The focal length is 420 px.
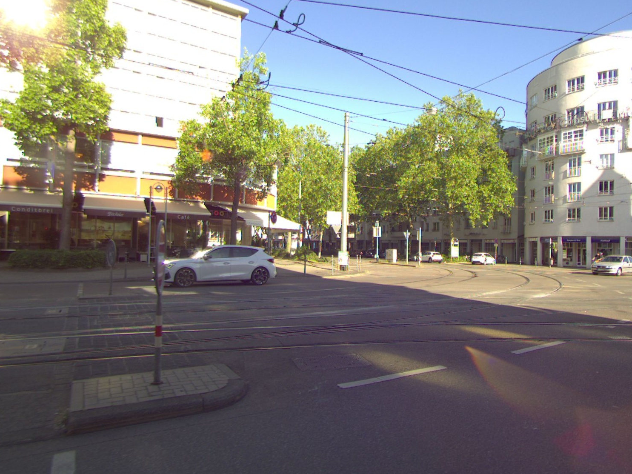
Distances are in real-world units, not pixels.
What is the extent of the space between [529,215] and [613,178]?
1037cm

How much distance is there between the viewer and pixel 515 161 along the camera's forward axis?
61198 mm

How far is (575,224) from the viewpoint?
152 feet

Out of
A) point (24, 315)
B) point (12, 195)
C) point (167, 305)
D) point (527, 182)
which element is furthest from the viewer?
point (527, 182)

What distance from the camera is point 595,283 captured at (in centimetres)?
1851

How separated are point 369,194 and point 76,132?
1972 inches

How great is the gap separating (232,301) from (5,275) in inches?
472

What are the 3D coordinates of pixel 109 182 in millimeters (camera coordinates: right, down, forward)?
(-12439, -3129, 25698)

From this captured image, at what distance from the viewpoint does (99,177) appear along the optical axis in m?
25.5

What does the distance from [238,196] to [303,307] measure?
21.3 m

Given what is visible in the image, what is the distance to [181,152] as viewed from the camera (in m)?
24.0

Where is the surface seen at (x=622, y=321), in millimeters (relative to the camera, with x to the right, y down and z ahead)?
(6326, 1681, 8431)

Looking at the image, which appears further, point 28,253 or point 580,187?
point 580,187

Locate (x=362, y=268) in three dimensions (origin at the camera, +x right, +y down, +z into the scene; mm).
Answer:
(3051, 1992, 27267)

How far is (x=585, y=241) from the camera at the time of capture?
45466 millimetres

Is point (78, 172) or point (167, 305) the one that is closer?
point (167, 305)

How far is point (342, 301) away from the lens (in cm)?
1034

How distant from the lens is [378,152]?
6643 centimetres

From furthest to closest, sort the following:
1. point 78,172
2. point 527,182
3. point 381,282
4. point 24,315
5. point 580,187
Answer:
point 527,182
point 580,187
point 78,172
point 381,282
point 24,315

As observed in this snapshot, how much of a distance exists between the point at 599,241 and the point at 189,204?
150ft

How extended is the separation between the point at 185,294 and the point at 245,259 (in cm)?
433

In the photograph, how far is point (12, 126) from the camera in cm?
2013

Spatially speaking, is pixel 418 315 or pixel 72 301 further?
pixel 72 301
